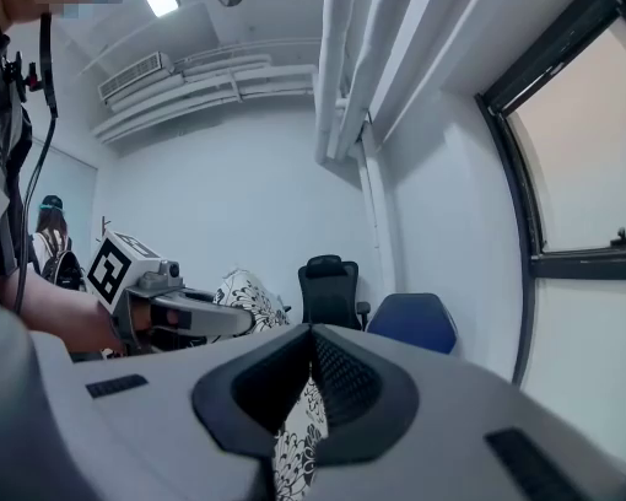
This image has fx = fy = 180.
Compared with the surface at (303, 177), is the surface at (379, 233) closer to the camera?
Yes.
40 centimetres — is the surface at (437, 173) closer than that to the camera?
No.
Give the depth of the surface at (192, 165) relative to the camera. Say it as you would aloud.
One hundred seventy-two centimetres.
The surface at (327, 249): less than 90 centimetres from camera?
No.
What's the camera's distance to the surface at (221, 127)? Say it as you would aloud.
One hundred seventy-three centimetres.
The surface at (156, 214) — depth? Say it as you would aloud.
One hundred seventy centimetres.
